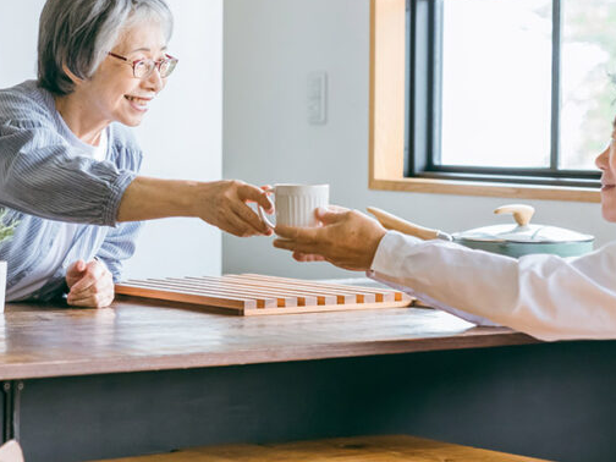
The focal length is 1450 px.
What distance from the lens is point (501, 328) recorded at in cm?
247

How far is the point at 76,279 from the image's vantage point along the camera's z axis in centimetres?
279

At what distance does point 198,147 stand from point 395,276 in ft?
7.60

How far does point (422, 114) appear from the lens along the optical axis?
4740 mm

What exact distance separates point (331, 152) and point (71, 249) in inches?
78.4

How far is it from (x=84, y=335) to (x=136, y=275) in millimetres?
2143

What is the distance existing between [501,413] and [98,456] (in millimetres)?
809

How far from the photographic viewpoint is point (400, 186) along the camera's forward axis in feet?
15.0

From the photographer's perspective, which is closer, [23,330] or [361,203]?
[23,330]

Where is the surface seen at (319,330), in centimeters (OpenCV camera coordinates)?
(2, 16, 237)

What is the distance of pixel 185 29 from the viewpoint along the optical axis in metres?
4.45

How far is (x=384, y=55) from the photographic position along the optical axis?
466cm

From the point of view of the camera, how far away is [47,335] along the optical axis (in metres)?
2.27

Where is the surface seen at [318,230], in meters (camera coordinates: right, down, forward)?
(0.02, 0.00, 2.31)

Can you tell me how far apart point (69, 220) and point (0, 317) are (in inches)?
8.2

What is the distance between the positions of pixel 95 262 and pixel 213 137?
1750 mm

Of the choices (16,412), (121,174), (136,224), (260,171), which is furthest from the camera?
(260,171)

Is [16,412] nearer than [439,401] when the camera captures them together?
Yes

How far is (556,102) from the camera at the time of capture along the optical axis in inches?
170

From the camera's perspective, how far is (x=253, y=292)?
2762 millimetres

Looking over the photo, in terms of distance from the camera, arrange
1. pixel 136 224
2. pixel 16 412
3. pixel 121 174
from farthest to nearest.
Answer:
pixel 136 224, pixel 121 174, pixel 16 412

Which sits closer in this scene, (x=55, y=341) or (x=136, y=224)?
(x=55, y=341)

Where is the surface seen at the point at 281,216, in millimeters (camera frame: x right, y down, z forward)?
(-42, -23, 2346)
